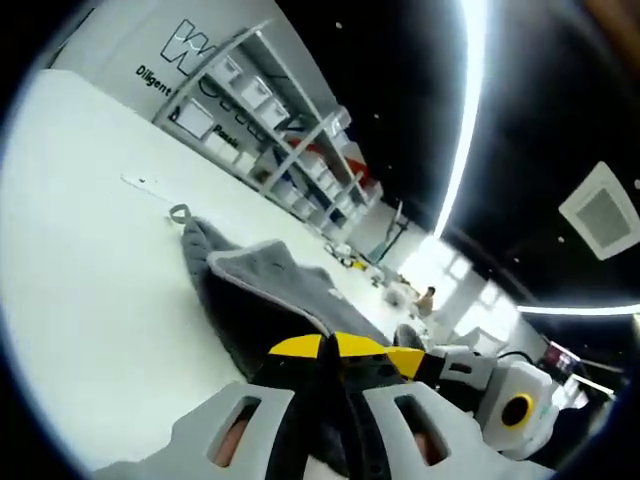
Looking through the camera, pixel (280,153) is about 2.95 m away.
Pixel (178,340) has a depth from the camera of 0.10 m.
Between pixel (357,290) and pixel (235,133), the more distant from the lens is pixel (235,133).
